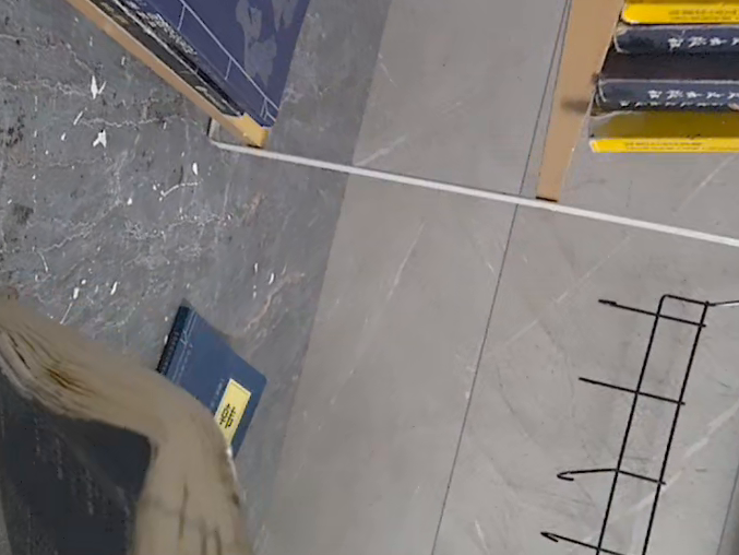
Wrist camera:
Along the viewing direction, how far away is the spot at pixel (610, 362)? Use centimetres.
83.4 cm
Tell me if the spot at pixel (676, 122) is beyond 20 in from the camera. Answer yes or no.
no
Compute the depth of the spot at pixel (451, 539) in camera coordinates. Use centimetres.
84.4 cm
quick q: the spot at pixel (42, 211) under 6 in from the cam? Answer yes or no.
no
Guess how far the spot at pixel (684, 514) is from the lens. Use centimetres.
80.6 cm
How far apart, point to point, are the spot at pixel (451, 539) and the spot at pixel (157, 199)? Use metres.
0.572 m
